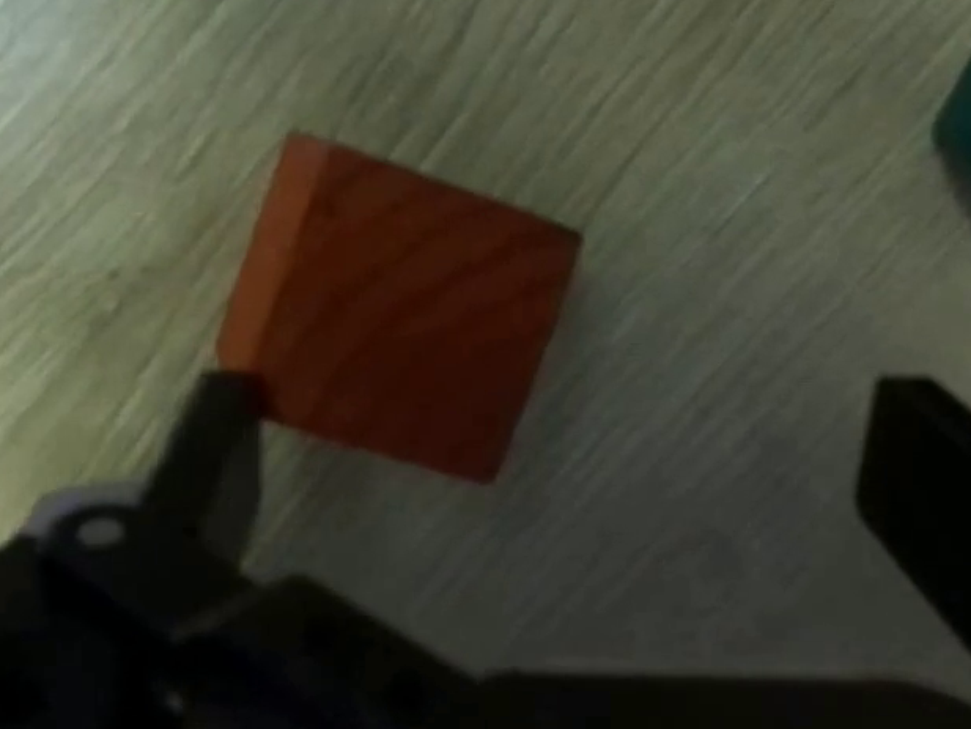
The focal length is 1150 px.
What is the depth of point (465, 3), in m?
0.187
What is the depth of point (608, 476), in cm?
20.6
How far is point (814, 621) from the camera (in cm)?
21.8
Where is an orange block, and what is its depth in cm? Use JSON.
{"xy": [411, 307], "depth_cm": 16.1}
